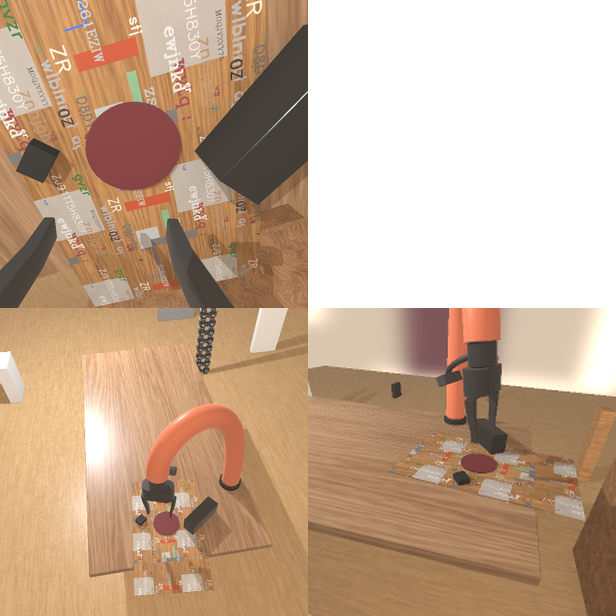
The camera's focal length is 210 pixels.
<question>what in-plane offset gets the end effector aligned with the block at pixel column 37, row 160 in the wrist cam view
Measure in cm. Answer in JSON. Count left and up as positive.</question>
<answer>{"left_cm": 7.9, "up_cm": 2.2}</answer>
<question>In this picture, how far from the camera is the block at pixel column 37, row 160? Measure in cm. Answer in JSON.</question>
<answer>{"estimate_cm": 20.5}</answer>
